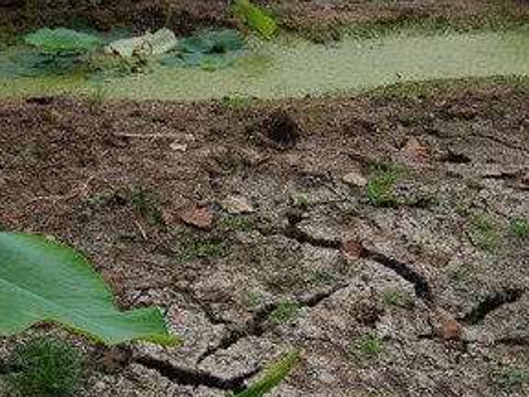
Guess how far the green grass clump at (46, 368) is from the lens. Somewhere near 109.5 centimetres.
